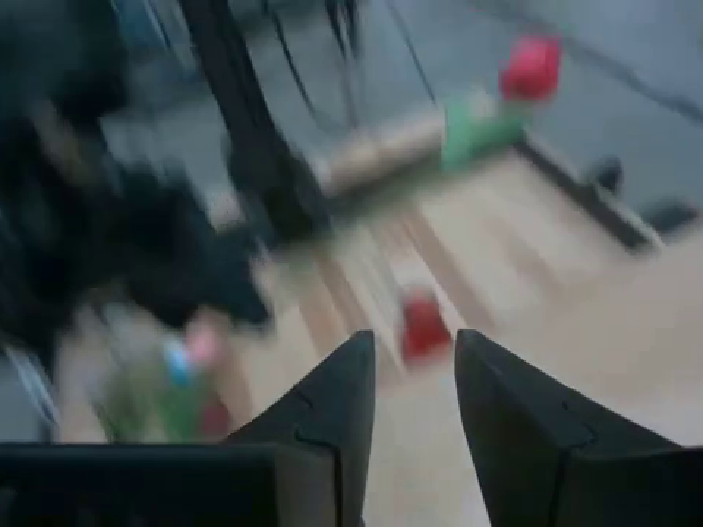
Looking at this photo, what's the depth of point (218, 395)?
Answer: 56.7 cm
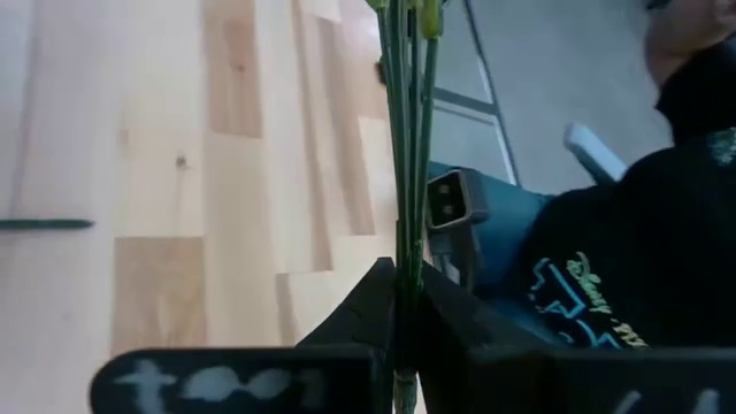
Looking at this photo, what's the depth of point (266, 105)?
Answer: 28.5 cm
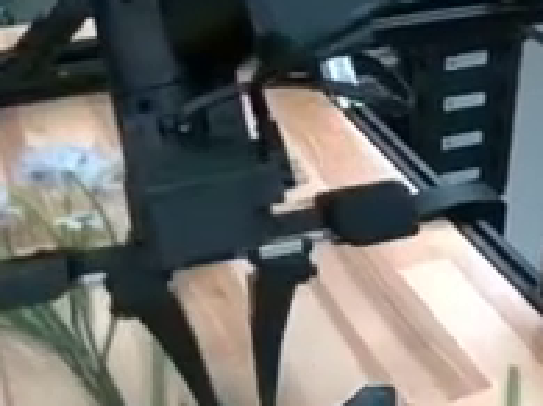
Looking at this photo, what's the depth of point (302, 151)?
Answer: 66.5 cm
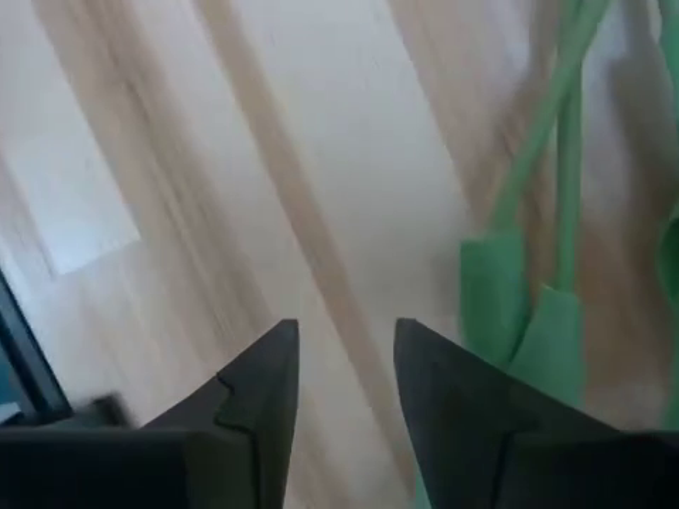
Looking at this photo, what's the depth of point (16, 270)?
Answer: 14.0 cm
